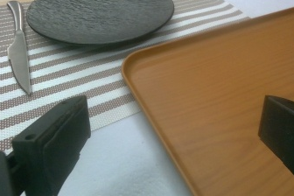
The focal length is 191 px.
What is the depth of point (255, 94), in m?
0.20
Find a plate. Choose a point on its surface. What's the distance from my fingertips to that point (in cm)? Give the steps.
Where the fingertips would meet: pixel (172, 103), depth ≈ 11.4 cm
Plate: pixel (100, 13), depth ≈ 28.6 cm
Ahead = object depth − fingertip depth = 28.6 − 11.4 = 17.2 cm
Right of the fingertips ≈ -9.4 cm
Down from the fingertips ≈ -12.5 cm
Total distance = √(ahead² + right² + down²) = √(17.2² + (-9.4)² + (-12.5)²) = 23.2 cm
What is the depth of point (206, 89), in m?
0.20
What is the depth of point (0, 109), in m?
0.18
